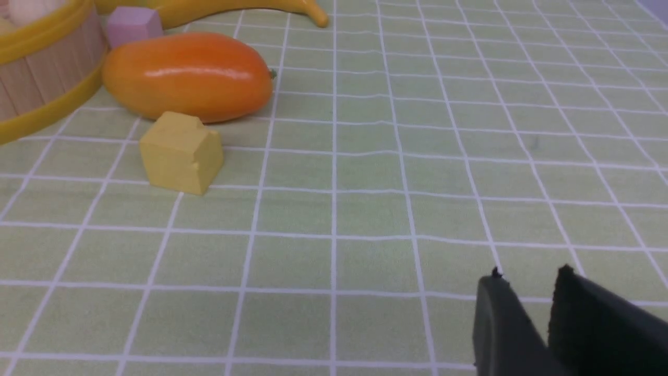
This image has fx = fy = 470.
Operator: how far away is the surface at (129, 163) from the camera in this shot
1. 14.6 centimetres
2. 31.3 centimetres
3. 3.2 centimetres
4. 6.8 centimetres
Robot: 2.
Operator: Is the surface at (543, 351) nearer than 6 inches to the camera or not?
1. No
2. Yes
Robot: 2.
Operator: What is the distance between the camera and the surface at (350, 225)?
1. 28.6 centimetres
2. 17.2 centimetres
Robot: 1.
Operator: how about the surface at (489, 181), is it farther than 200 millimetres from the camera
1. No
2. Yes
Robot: 2.
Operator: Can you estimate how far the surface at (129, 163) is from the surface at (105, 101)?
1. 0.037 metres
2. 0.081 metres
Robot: 2.
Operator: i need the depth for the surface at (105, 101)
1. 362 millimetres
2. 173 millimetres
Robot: 1.
